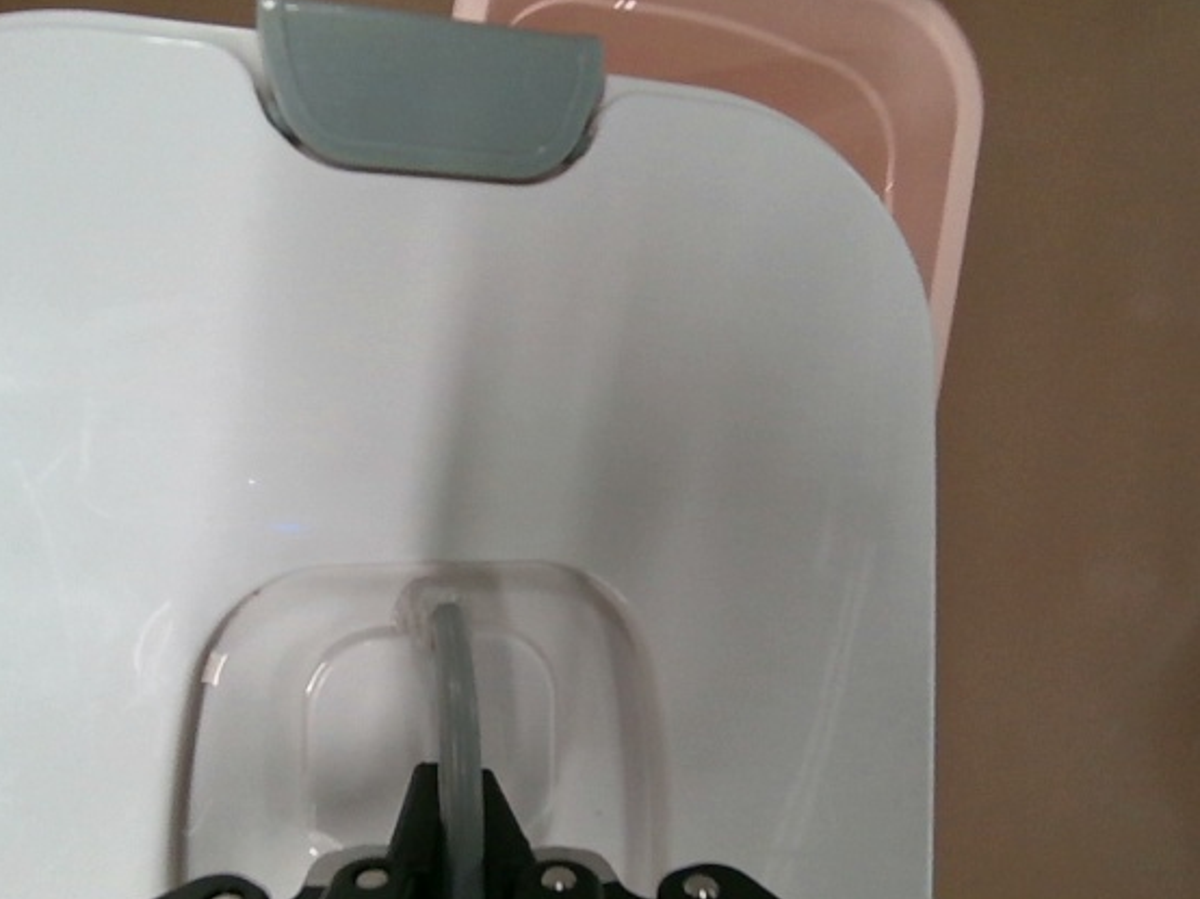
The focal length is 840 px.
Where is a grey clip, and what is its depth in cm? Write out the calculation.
Position in the image: (432, 89)
Endpoints: (260, 74), (594, 120)
Size in the image = √((594 - 260)² + (120 - 74)²) = 337 px
Physical size ≈ 6.6 cm
Distance from the camera = focal length · physical size / size in the image = 840 · 6.6 / 337 = 16.5 cm
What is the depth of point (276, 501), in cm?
17.0
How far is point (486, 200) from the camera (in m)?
0.174
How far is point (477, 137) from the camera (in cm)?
16.8
